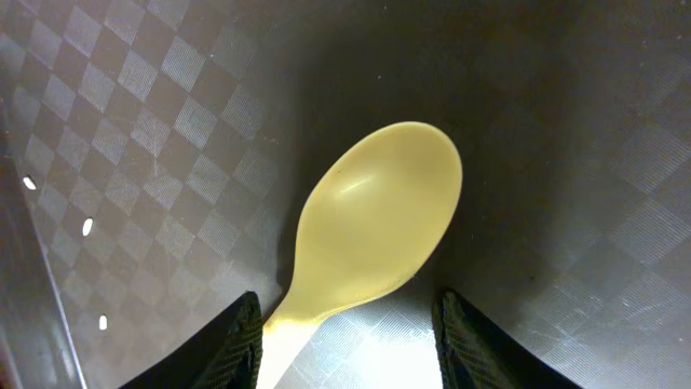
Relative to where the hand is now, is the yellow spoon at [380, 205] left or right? Right
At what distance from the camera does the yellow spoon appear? 0.094 m
